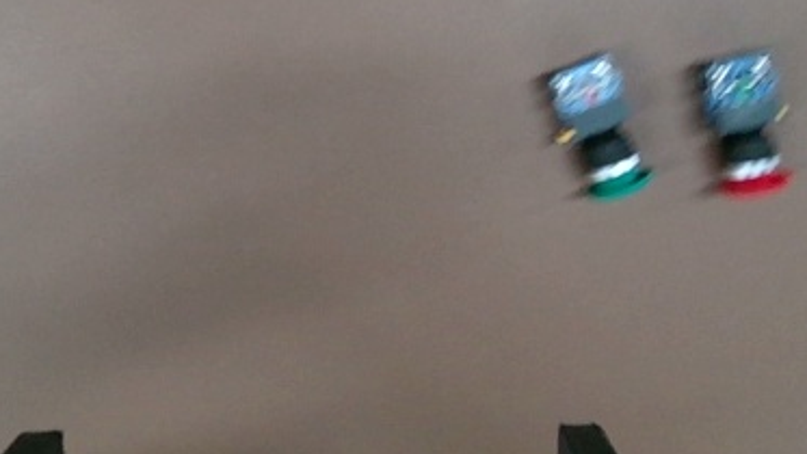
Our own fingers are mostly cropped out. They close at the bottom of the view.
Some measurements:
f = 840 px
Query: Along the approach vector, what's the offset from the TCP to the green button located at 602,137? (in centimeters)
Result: Close to 30.6 cm.
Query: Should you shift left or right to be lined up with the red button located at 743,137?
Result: Right, no doubt.
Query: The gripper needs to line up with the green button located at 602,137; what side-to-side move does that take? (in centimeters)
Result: About 14.4 cm right, I think.
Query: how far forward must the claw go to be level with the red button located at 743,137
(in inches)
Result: Roughly 11.8 in.
